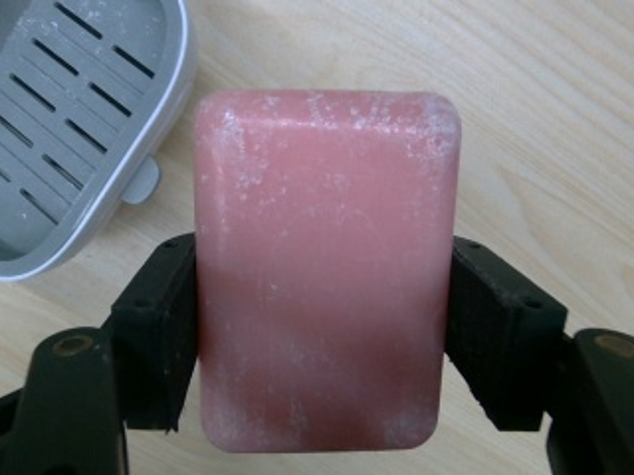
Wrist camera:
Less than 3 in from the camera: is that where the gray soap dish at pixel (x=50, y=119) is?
nope
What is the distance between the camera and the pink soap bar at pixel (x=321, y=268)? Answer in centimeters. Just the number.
8.1
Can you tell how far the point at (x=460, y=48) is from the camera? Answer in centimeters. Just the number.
20.3
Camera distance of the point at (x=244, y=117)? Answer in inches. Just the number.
2.9
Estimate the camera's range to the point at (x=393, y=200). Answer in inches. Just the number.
3.2
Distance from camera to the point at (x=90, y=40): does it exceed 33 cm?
nope
